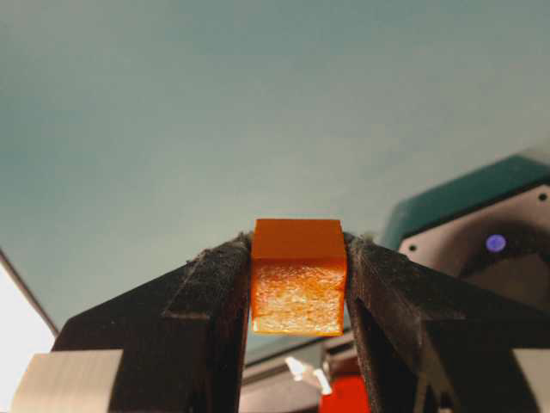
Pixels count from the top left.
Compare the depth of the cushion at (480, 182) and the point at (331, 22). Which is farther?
can't see any cushion
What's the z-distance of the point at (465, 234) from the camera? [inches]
14 inches
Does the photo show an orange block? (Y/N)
Y
